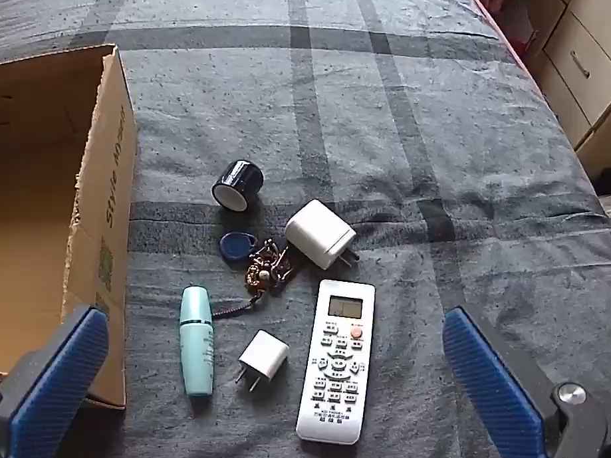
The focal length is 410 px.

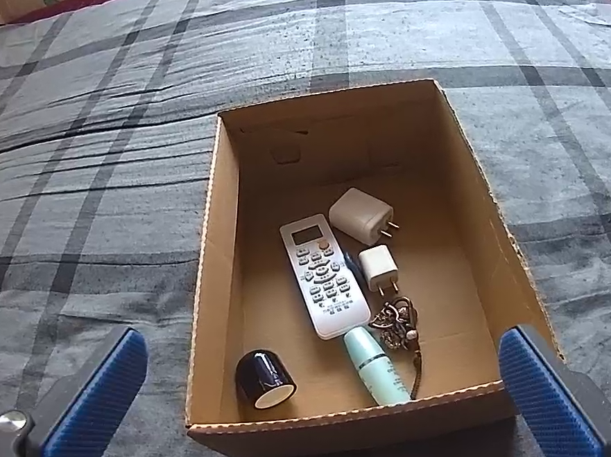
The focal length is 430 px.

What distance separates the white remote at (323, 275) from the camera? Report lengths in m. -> 0.369
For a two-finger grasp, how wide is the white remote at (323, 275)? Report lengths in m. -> 0.046
